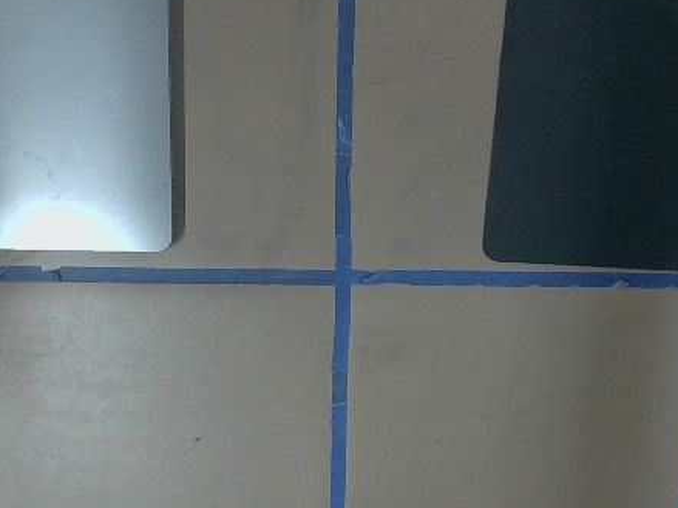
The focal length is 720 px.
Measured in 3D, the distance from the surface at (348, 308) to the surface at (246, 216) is 0.087 meters.
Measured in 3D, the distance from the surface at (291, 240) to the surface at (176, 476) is 0.177 meters.
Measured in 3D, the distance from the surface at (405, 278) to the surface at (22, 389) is 0.260 meters.
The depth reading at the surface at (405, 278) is 0.460 meters.
